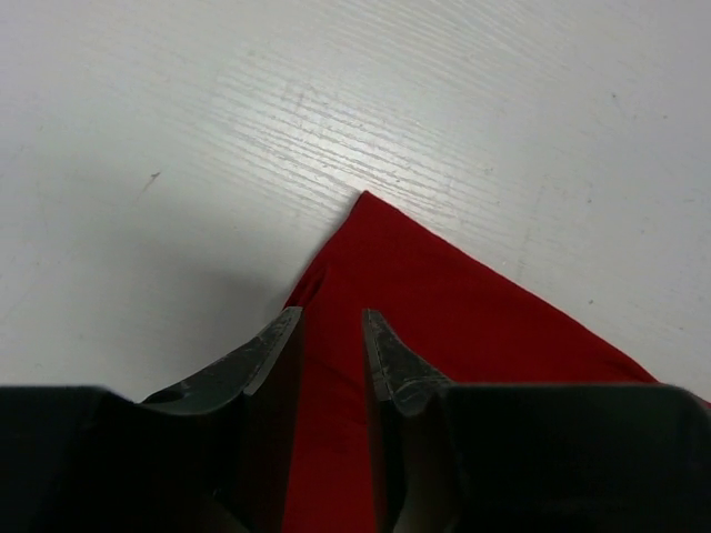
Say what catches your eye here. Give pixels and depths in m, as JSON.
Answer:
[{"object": "red cloth", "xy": [444, 322], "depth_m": 0.247}]

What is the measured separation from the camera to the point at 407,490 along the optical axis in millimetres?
59

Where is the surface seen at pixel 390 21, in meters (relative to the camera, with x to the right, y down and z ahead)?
(0.022, -0.128, 0.222)

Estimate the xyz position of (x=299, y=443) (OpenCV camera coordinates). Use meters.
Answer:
(-0.027, 0.096, 0.242)

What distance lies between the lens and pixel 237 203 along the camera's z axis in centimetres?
22.4

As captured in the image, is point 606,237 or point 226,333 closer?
point 226,333

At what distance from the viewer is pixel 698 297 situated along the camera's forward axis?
281 millimetres

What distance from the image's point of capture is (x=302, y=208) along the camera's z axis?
0.755 feet

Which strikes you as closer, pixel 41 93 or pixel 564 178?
pixel 41 93

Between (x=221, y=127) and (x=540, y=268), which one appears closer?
(x=221, y=127)

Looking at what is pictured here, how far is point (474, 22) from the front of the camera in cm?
23.0

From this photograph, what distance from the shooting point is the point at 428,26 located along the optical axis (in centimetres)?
22.6

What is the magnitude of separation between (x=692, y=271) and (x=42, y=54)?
38.5cm

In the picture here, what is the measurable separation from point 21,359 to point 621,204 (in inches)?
13.56

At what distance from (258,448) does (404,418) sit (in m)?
0.05

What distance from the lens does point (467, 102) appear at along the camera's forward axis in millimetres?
236

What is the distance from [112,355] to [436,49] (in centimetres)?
23.4

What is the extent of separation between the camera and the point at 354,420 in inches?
9.73
